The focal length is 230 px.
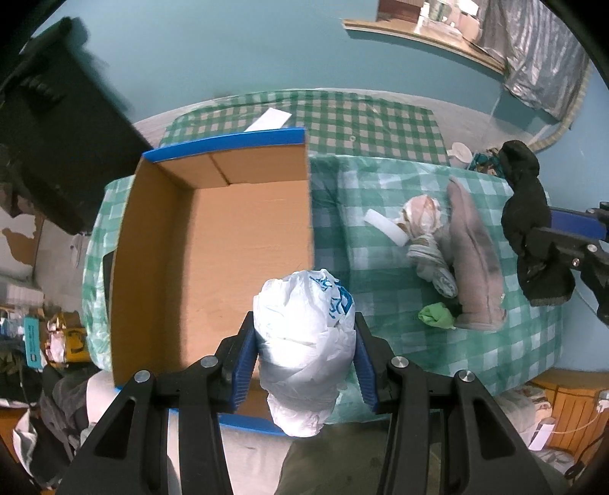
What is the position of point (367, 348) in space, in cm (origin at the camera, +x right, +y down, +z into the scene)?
(2.6, 3.7, 8.6)

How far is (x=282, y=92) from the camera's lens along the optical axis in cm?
74.7

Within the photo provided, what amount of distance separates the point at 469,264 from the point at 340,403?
0.775 ft

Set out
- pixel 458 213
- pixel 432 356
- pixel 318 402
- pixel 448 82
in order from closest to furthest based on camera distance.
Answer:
1. pixel 318 402
2. pixel 458 213
3. pixel 432 356
4. pixel 448 82

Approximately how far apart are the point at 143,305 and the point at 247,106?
0.86 meters

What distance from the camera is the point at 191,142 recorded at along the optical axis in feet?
0.77

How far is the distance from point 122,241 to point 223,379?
247 mm

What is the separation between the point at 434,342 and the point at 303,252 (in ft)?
0.72

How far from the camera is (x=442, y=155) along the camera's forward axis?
68.7 centimetres

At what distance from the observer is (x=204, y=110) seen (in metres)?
0.79

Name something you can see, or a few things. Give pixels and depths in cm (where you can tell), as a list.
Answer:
- white foam cylinder (384, 227): 29.9 cm
- black sock (530, 225)
- open cardboard box (213, 251): 31.5 cm
- rolled pale cloth (433, 259): 25.9 cm
- crumpled white plastic bag (304, 343): 8.5 cm
- knotted translucent bag (422, 213): 27.8 cm

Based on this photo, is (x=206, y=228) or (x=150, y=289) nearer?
(x=150, y=289)

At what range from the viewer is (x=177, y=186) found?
327 millimetres

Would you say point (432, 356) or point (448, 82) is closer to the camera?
point (432, 356)

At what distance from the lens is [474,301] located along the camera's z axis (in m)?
0.22

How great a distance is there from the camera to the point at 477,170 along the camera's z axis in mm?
945

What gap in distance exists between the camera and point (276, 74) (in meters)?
0.67

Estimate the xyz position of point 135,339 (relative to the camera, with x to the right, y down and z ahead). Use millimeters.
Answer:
(-212, 104, 226)
